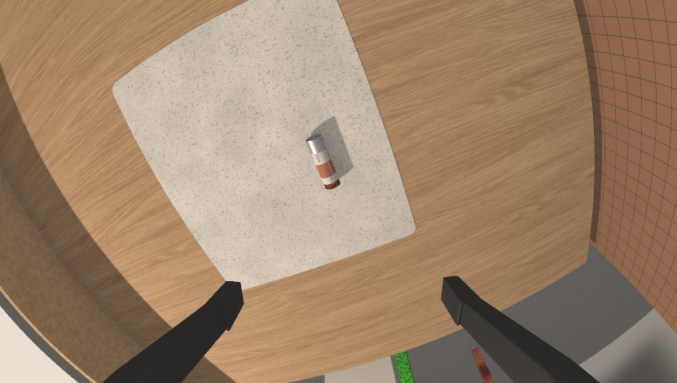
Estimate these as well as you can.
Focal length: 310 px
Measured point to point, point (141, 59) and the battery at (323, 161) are 281 mm apart.
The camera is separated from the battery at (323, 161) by 374 mm.
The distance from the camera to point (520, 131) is 393 mm.
